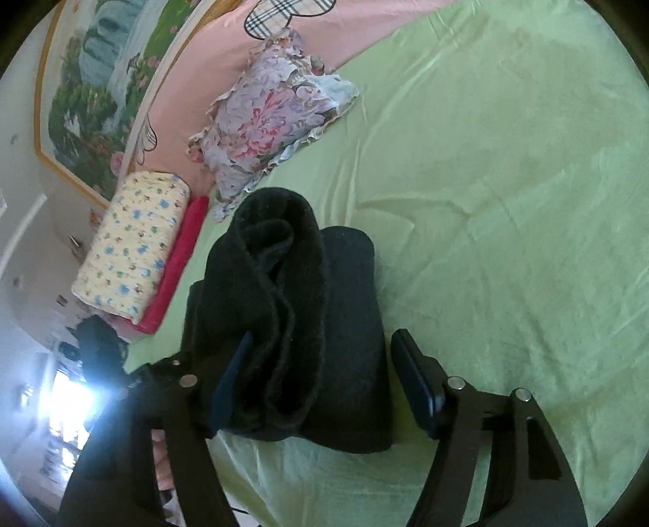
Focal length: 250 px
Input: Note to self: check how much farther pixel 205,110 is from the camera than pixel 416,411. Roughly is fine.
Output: ~43cm.
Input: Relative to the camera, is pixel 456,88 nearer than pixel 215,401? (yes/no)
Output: No.
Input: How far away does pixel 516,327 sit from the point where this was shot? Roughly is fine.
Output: ~8cm.
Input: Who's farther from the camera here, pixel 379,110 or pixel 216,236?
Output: Pixel 216,236.
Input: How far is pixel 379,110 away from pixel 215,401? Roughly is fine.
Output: ~36cm.
